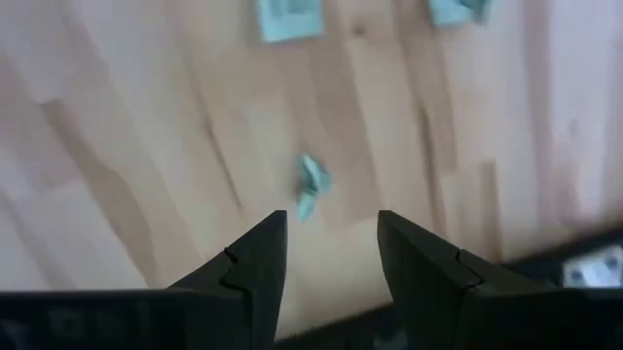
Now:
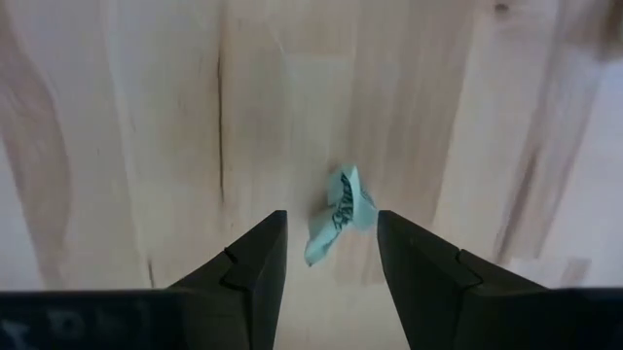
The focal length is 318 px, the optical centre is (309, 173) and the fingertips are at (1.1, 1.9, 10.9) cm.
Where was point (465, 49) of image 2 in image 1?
[348, 63]
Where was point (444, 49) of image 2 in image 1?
[335, 68]
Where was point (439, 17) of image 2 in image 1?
[325, 53]
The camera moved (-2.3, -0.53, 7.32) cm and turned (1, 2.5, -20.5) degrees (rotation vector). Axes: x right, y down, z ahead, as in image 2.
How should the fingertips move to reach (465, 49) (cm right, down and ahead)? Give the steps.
Same point in image 1: (348, 63)
Lens distortion: small
Corrected for the turn = (348, 63) rotated by (-1, -2.5, 20.5) degrees = (369, 88)
Parallax in x = 369 − 465 = -96 px
Pixels from centre = 369 − 309 = 60 px
Depth = (focal length × move right − pixels from centre × move ahead) / parallax = (318 × (-2.3) − 60 × 7.32) / (-96) = (-731.4 − 439.2) / (-96) = -1170.6 / (-96) = 12.2 cm
Right of the camera = (x − centre x) × depth / focal length = (465 − 309) × 12.2 / 318 = 6.0 cm
Down from the camera = (y − centre y) × depth / focal length = (49 − 173) × 12.2 / 318 = -4.8 cm
From the fingertips = (right, down, depth) − fingertips = (6.0, -4.8, 12.2) − (1.1, 1.9, 10.9) = (4.9, -6.7, 1.3) cm
Between the fingers? no
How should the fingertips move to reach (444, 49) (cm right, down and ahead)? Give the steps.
Same point in image 1: (335, 68)
Lens distortion: small
Corrected for the turn = (335, 68) rotated by (-1, -2.5, 20.5) degrees = (355, 88)
Parallax in x = 355 − 444 = -89 px
Pixels from centre = 355 − 309 = 46 px
Depth = (focal length × move right − pixels from centre × move ahead) / parallax = (318 × (-2.3) − 46 × 7.32) / (-89) = (-731.4 − 336.72) / (-89) = -1068.12 / (-89) = 12.0 cm
Right of the camera = (x − centre x) × depth / focal length = (444 − 309) × 12.0 / 318 = 5.1 cm
Down from the camera = (y − centre y) × depth / focal length = (49 − 173) × 12.0 / 318 = -4.7 cm
From the fingertips = (right, down, depth) − fingertips = (5.1, -4.7, 12.0) − (1.1, 1.9, 10.9) = (4.0, -6.6, 1.1) cm
Between the fingers? no
